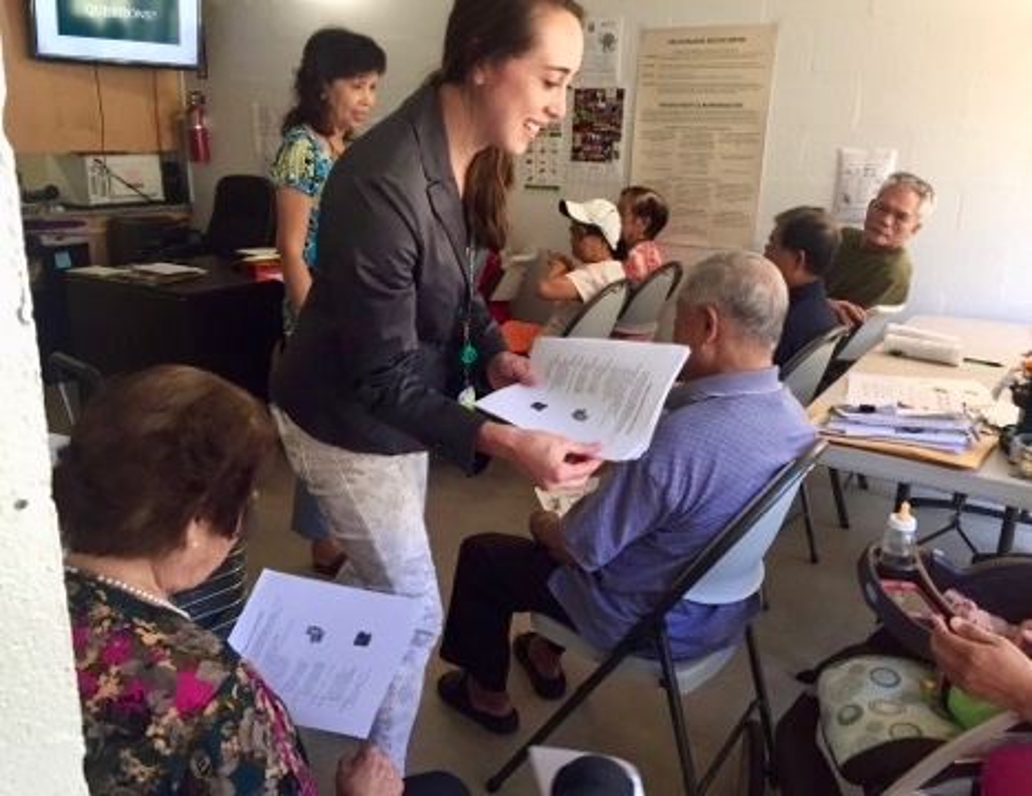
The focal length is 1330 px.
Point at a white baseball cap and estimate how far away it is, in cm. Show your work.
Location: (595, 217)
Edge pixels: (560, 200), (619, 228)
Apparent span = √((619 − 560)² + (228 − 200)²) = 65 px
Real span ≈ 21.8 cm
Depth = focal length × real span / apparent span = 1330 × 21.8 / 65 = 446.1 cm
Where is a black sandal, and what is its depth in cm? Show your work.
Location: (467, 708)
Edge pixels: (440, 679), (516, 730)
Apparent span = √((516 − 440)² + (730 − 679)²) = 92 px
Real span ≈ 20.1 cm
Depth = focal length × real span / apparent span = 1330 × 20.1 / 92 = 290.6 cm
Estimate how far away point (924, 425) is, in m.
2.71
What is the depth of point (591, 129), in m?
4.99
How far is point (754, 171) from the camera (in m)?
4.59
